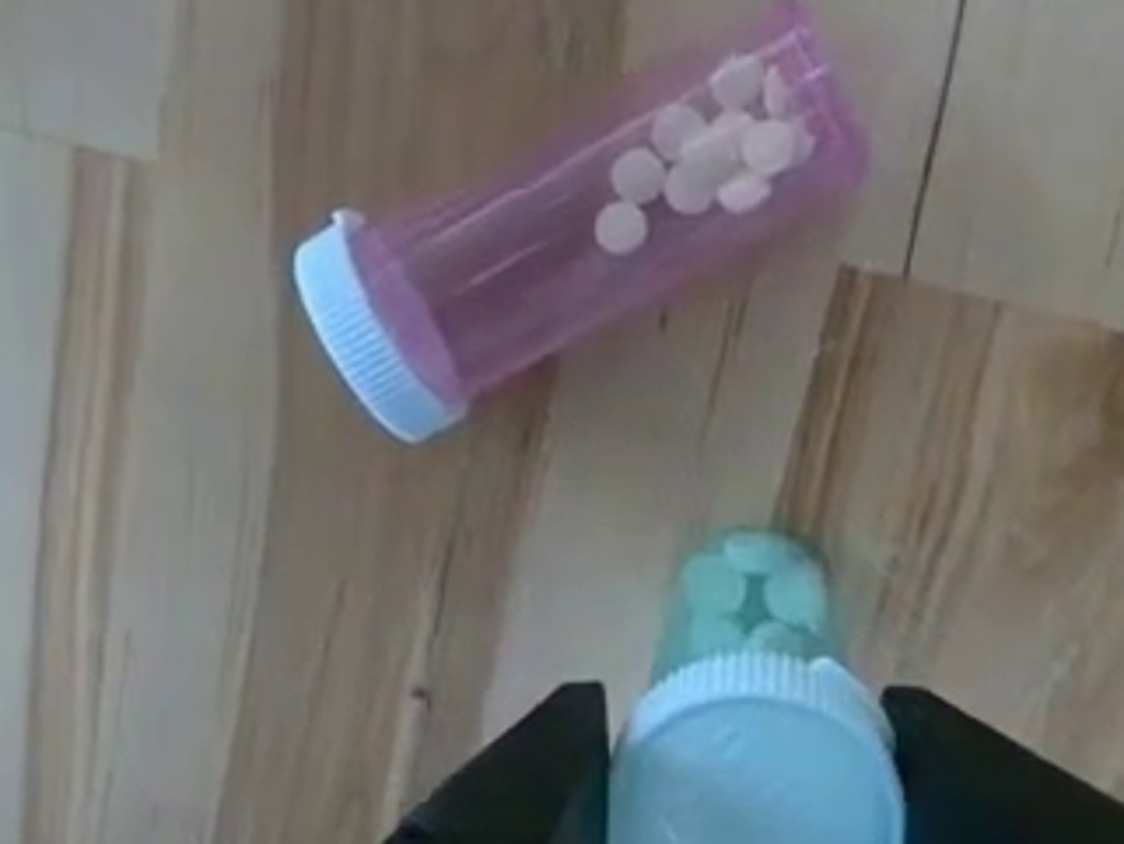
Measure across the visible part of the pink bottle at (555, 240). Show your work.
Physical size ~ 6.8 cm
Opposite edges: (330, 351), (846, 97)
Apparent size = sqrt((846 - 330)**2 + (351 - 97)**2) = 575 px
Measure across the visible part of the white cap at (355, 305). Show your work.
Physical size ~ 2.6 cm
Opposite edges: (316, 233), (426, 436)
Apparent size = sqrt((426 - 316)**2 + (436 - 233)**2) = 231 px
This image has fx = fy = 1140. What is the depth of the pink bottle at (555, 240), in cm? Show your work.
Distance from the camera = focal length * physical size / apparent size = 1140 * 6.8 / 575 = 13.5 cm
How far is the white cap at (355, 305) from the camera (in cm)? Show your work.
Distance from the camera = focal length * physical size / apparent size = 1140 * 2.6 / 231 = 12.8 cm
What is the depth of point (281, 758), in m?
0.171
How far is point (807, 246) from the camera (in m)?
0.145
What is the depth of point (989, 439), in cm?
15.2
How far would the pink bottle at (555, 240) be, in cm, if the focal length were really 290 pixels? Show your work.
Distance from the camera = focal length * physical size / apparent size = 290 * 6.8 / 575 = 3.4 cm
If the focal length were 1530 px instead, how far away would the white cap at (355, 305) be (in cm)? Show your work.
Distance from the camera = focal length * physical size / apparent size = 1530 * 2.6 / 231 = 17.2 cm
